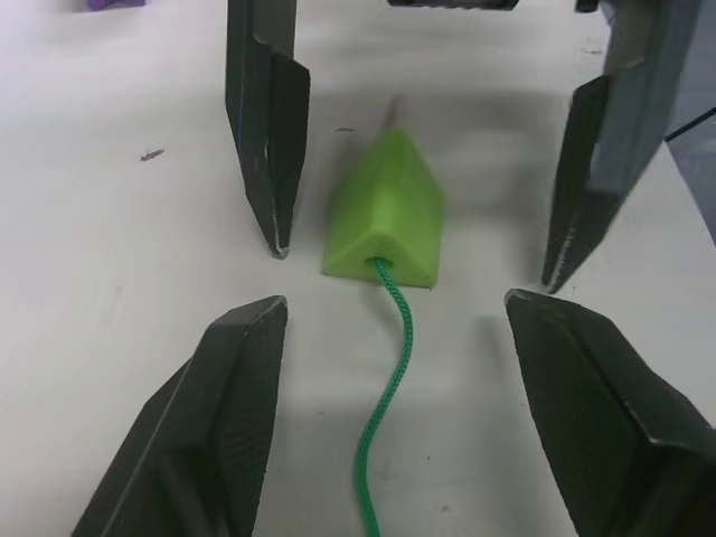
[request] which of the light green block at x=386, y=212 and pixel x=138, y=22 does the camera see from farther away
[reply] pixel x=138, y=22
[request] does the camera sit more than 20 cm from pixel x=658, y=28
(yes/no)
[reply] no
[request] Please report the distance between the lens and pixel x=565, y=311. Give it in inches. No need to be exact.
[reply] 3 in
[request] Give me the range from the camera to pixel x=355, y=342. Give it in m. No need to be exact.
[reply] 0.11 m
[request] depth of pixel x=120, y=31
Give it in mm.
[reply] 173 mm
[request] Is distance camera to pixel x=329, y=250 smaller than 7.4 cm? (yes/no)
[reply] no
